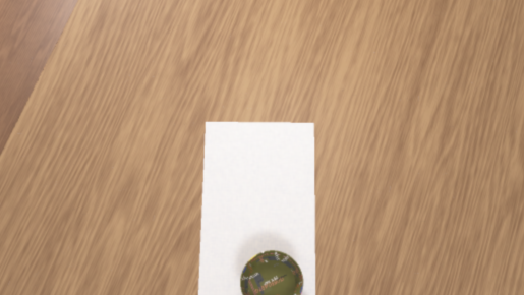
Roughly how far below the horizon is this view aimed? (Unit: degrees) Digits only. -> 72
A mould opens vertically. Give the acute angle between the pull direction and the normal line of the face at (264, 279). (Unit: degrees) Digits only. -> 0
